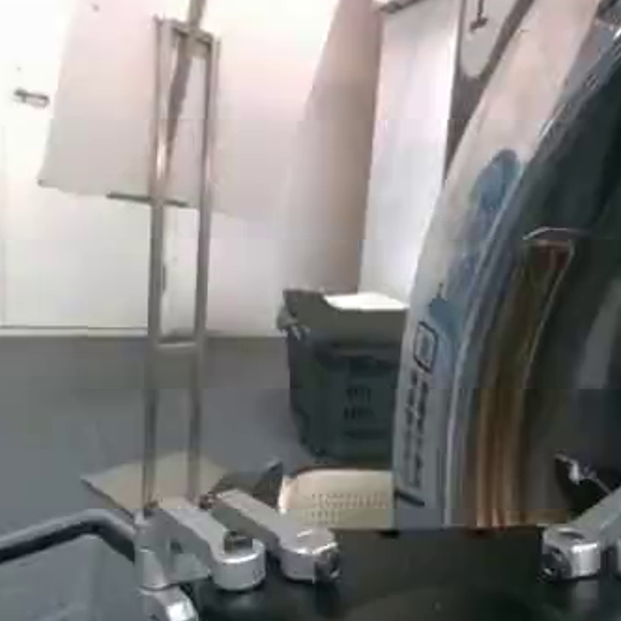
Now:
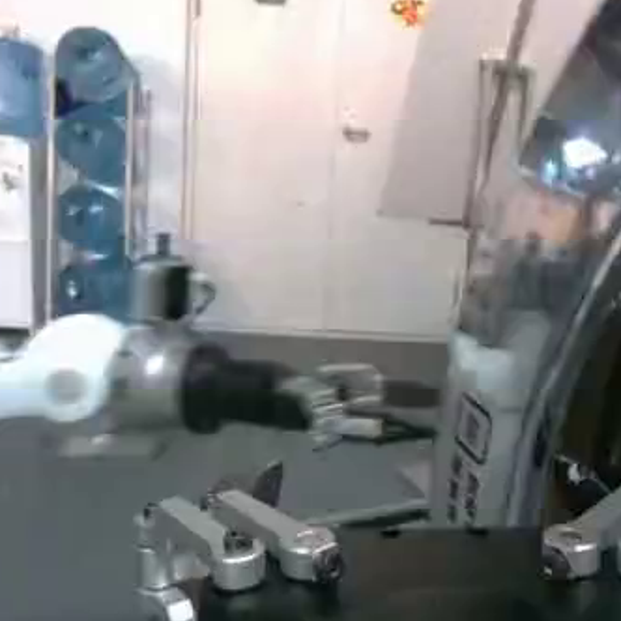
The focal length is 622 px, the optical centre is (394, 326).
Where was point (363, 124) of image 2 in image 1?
[41, 87]
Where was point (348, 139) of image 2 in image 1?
[22, 102]
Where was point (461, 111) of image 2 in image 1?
[136, 69]
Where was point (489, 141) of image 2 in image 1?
[171, 106]
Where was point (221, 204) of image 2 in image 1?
out of view
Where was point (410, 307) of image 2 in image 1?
[111, 296]
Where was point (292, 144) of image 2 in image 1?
out of view
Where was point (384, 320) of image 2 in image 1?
[80, 311]
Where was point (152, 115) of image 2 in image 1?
out of view
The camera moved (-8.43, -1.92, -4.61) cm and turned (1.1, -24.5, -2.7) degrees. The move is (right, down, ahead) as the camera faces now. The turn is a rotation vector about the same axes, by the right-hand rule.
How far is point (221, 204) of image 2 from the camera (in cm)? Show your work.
Same point in image 1: out of view, so can't triangulate
Depth ≈ 319.9 cm
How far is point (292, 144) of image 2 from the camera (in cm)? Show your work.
Same point in image 1: out of view, so can't triangulate
Depth ≈ 319.6 cm
